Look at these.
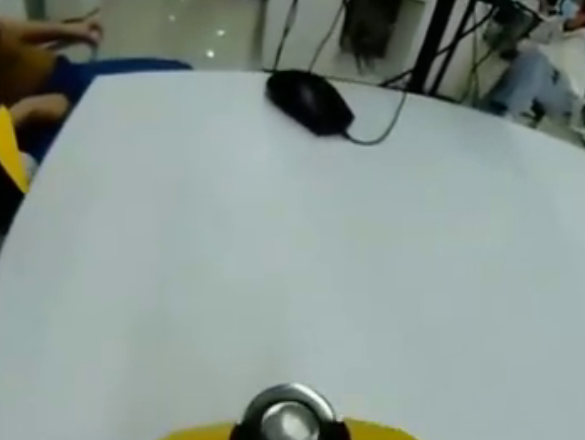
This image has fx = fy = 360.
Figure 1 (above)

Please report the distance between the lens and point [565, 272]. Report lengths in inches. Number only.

11.6

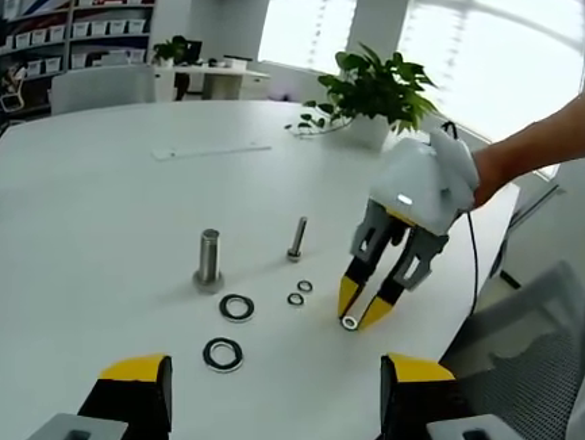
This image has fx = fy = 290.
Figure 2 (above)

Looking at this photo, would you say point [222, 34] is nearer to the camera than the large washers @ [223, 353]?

No

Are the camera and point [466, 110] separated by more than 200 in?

No

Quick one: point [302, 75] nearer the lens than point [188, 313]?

No

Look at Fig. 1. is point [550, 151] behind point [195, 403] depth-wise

Yes

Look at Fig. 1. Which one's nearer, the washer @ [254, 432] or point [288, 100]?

washer @ [254, 432]

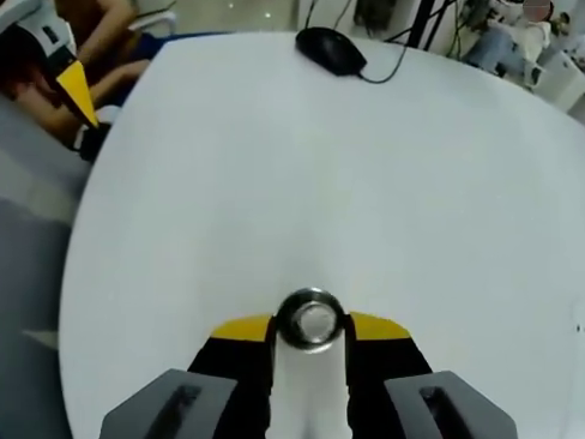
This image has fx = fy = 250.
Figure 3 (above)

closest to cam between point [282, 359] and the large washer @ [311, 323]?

large washer @ [311, 323]

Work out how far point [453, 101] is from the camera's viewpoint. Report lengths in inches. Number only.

10.8

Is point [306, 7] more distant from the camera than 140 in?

No

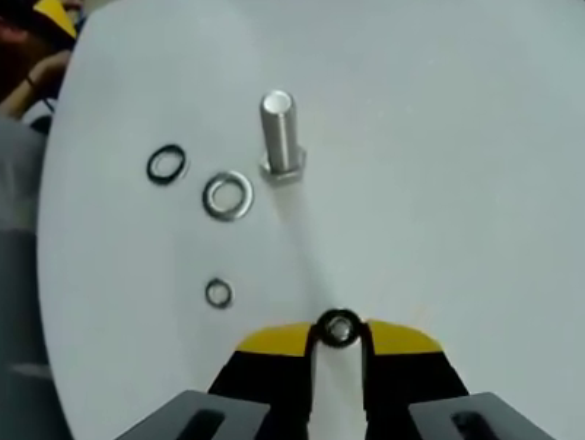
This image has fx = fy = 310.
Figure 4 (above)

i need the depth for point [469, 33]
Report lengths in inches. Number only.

10.9

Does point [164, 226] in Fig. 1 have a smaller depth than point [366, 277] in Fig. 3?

No

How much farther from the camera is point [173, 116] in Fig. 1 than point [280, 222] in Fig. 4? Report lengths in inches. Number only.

5.7

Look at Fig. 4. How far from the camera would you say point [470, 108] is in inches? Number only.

9.2

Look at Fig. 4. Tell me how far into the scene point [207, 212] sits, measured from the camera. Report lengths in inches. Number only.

8.1

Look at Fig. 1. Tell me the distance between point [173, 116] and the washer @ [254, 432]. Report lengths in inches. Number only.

12.5

